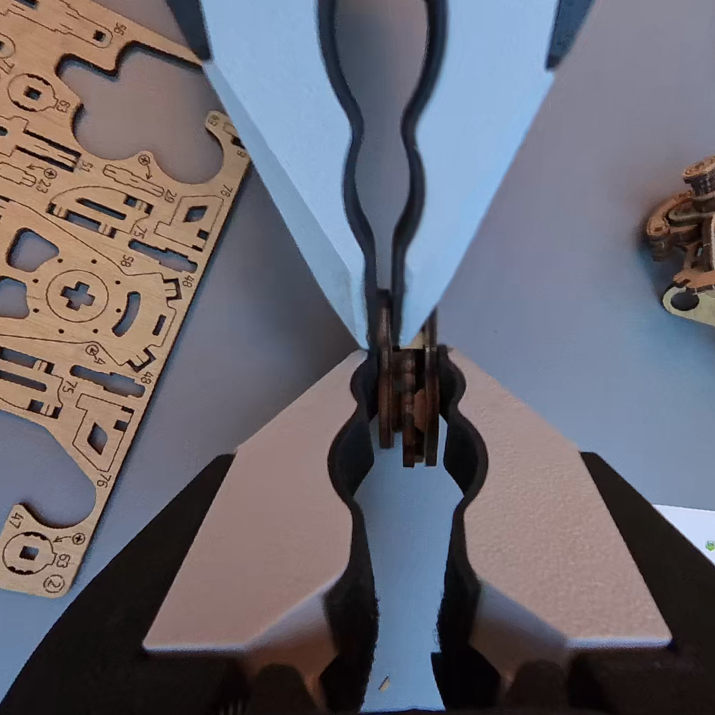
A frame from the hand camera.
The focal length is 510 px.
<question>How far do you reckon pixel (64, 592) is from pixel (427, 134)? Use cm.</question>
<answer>14.8 cm.</answer>
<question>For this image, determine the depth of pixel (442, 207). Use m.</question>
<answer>0.103 m.</answer>
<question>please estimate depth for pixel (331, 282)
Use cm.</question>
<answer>11.6 cm.</answer>
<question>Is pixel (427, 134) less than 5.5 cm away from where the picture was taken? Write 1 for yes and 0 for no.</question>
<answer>0</answer>
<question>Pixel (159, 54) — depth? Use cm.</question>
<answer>17.7 cm.</answer>
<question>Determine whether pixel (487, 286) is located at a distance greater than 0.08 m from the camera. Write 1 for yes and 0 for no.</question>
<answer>1</answer>
